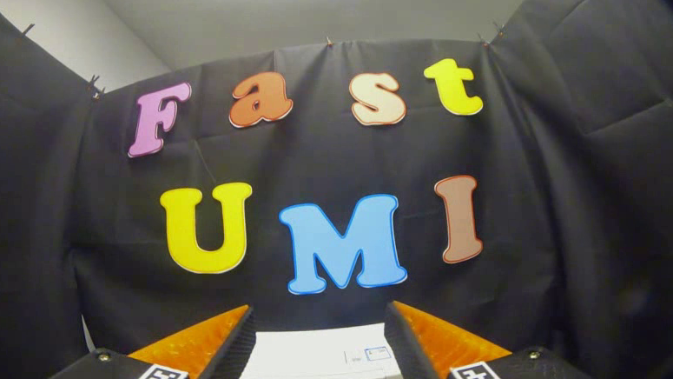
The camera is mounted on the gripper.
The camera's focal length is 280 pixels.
Find the distance between the surface at x=280, y=183 and the camera. Answer in a sentence. The estimated depth of the surface at x=280, y=183 from the camera is 79.7 centimetres.
I'd like the distance from the camera to the surface at x=487, y=242. Answer in a sentence. The distance from the camera to the surface at x=487, y=242 is 78.1 centimetres.
At what distance from the camera does the surface at x=140, y=175 appear? Answer in a sentence. The surface at x=140, y=175 lies at roughly 77.6 centimetres from the camera.
Estimate the camera's range to the surface at x=219, y=243. Answer in a sentence. The surface at x=219, y=243 is at a depth of 74.3 centimetres.
Taking the surface at x=489, y=237 as the reference, how far behind it is the surface at x=304, y=36 in depth? Answer in a sentence. The surface at x=304, y=36 is more remote from the camera than the surface at x=489, y=237 by 118.5 centimetres.
